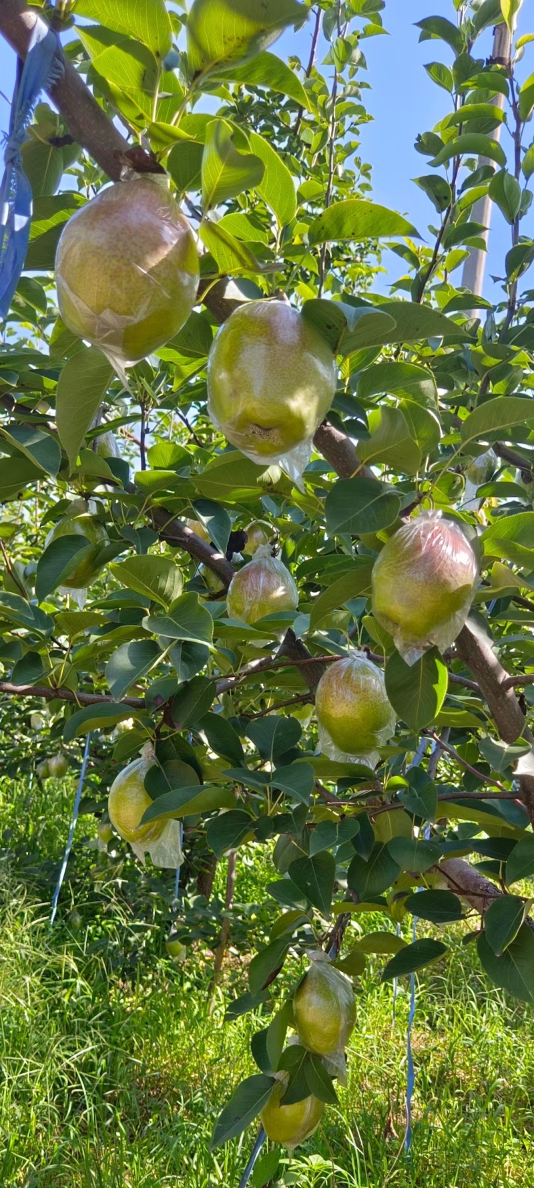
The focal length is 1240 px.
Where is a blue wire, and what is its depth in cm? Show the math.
Position in the image: (411, 998)
Edges: (407, 1151), (422, 741)
Size in pixels = sqrt((422 - 407)**2 + (1151 - 741)**2) = 410 px
Physical size ~ 71.1 cm
Depth = focal length * physical size / size in pixels = 1240 * 71.1 / 410 = 215.0 cm
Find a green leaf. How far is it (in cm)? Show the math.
Position in the image: (80, 397)
Edges: (71, 470), (93, 347)
Size in pixels = sqrt((93 - 71)**2 + (470 - 347)**2) = 125 px
Physical size ~ 10.2 cm
Depth = focal length * physical size / size in pixels = 1240 * 10.2 / 125 = 101.2 cm
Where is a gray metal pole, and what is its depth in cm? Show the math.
Position in the image: (486, 203)
Edges: (471, 315), (504, 25)
Size in pixels = sqrt((504 - 471)**2 + (315 - 25)**2) = 292 px
Physical size ~ 64.6 cm
Depth = focal length * physical size / size in pixels = 1240 * 64.6 / 292 = 274.3 cm
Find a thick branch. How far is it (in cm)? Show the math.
Position in the image: (191, 543)
Edges: (151, 511), (231, 576)
Size in pixels = sqrt((231 - 151)**2 + (576 - 511)**2) = 103 px
Physical size ~ 11.9 cm
Depth = focal length * physical size / size in pixels = 1240 * 11.9 / 103 = 143.3 cm
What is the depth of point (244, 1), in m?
0.89
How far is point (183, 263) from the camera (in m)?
0.92
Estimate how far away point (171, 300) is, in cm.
92.2
